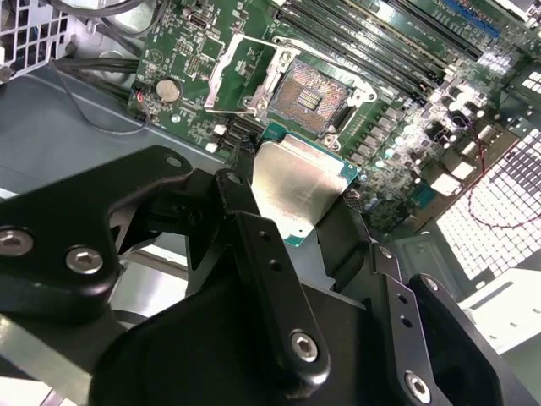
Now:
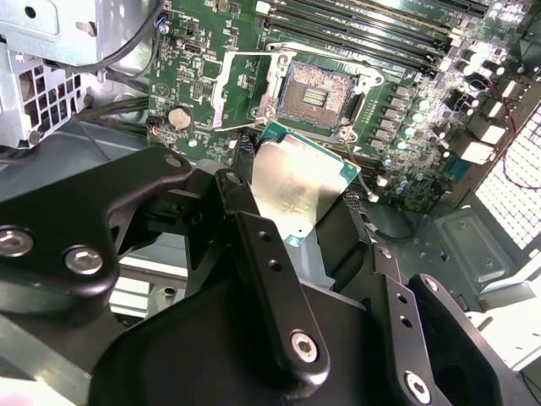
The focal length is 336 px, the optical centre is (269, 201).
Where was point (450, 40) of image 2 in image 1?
[444, 74]
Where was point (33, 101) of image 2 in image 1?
[11, 34]
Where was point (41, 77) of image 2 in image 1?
[26, 10]
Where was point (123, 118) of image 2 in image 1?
[106, 77]
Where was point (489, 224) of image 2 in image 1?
[444, 252]
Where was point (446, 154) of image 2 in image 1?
[417, 180]
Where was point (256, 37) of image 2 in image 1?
[264, 26]
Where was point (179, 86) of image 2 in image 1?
[174, 57]
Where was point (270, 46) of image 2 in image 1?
[276, 39]
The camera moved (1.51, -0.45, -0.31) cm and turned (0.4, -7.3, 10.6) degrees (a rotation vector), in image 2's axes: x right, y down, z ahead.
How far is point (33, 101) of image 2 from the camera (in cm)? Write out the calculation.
In image 1: (11, 34)
Lens distortion: small
Without the rotation = (11, 34) rotated by (-0.4, 7.3, -10.6) degrees = (51, 93)
Parallax in x = 51 − 33 = 18 px
Pixels from centre = 51 − 269 = -218 px
Depth = (focal length × move right − pixels from centre × move ahead) / parallax = (336 × 1.51 − (-218) × (-0.31)) / 18 = (507.36 − 67.58) / 18 = 439.78 / 18 = 24.4 cm
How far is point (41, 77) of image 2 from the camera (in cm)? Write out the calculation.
In image 1: (26, 10)
Lens distortion: small
Without the rotation = (26, 10) rotated by (-0.4, 7.3, -10.6) degrees = (59, 69)
Parallax in x = 59 − 41 = 18 px
Pixels from centre = 59 − 269 = -210 px
Depth = (focal length × move right − pixels from centre × move ahead) / parallax = (336 × 1.51 − (-210) × (-0.31)) / 18 = (507.36 − 65.1) / 18 = 442.26 / 18 = 24.6 cm
